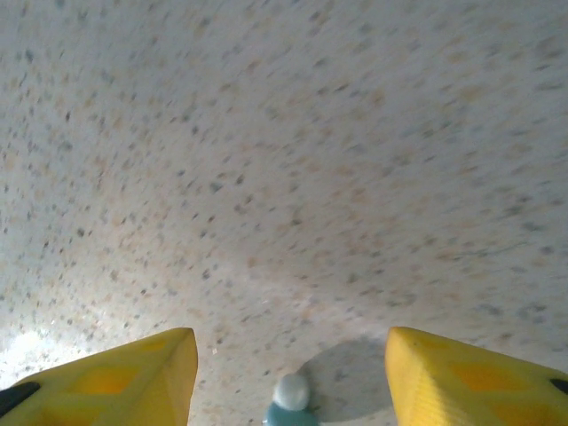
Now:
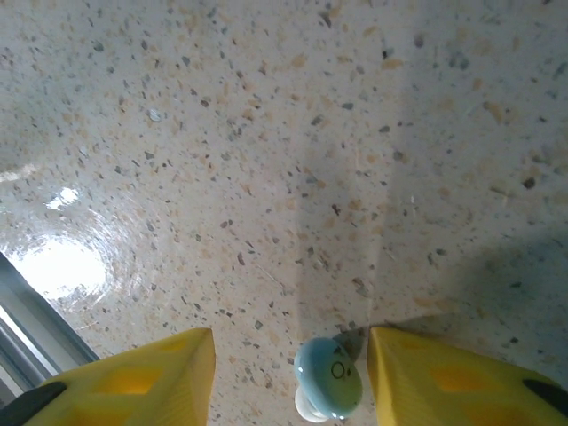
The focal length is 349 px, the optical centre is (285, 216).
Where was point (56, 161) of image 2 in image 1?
out of view
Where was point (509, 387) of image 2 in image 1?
on the gripper
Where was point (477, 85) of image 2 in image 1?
[182, 302]
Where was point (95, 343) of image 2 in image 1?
out of view
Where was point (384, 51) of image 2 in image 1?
[142, 290]
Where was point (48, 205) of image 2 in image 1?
out of view
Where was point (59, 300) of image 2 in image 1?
out of view
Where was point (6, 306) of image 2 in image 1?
out of view
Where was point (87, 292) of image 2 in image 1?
out of view
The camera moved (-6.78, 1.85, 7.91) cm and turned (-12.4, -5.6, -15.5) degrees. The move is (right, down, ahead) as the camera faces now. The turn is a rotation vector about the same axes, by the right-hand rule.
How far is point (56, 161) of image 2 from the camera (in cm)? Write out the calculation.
In image 1: out of view, so can't triangulate
Depth by eye: about 13.9 cm
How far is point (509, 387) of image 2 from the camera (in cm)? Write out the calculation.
In image 1: it moves with the camera, so can't triangulate
Depth by eye: about 6.1 cm
